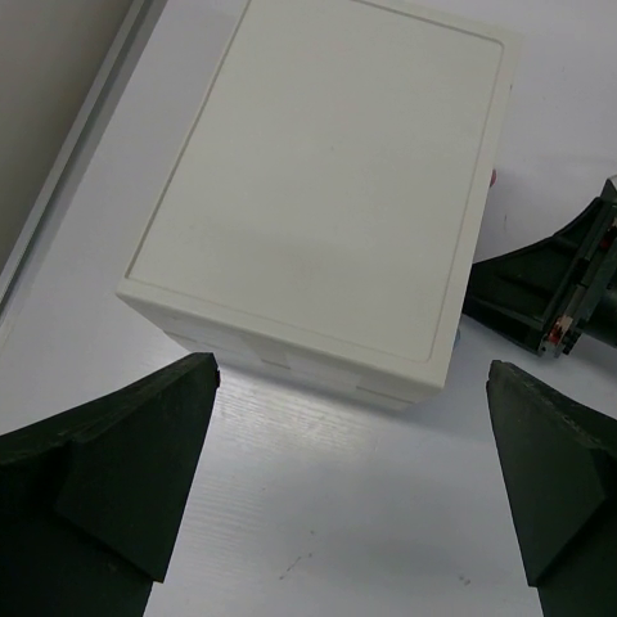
Is the gripper going to be short of the white box at pixel (330, 193) even after moving 2 inches in the direction it points? -> Yep
Would the tool's pointing direction hit within 1 inch of the white box at pixel (330, 193)? -> Nope
